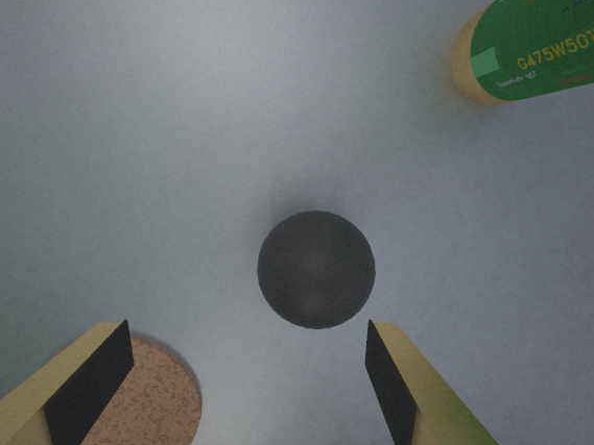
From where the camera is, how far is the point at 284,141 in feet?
0.53

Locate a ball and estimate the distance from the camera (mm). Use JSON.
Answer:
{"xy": [316, 269], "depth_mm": 121}

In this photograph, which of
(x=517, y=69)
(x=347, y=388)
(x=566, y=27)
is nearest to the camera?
(x=566, y=27)

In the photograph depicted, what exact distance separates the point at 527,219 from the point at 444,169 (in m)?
0.06

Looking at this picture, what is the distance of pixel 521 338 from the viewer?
20.2cm

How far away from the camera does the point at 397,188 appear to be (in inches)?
6.84

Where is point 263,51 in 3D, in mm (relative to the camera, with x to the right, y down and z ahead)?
(-17, -85, 153)

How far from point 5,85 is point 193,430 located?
0.724ft

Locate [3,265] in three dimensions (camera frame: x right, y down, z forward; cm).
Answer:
(-16.4, 2.4, 16.2)

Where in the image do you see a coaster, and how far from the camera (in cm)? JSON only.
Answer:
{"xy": [144, 417], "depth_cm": 18.5}

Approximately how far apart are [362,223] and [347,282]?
2.40 inches

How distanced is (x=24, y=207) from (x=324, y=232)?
0.16 meters

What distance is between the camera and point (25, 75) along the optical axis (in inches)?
5.70

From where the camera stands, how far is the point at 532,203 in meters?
0.18

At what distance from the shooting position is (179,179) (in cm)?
16.2

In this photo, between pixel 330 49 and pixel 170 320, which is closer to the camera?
pixel 330 49

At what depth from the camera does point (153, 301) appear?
0.572 feet

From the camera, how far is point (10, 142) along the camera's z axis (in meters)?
0.15

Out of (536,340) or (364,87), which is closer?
(364,87)
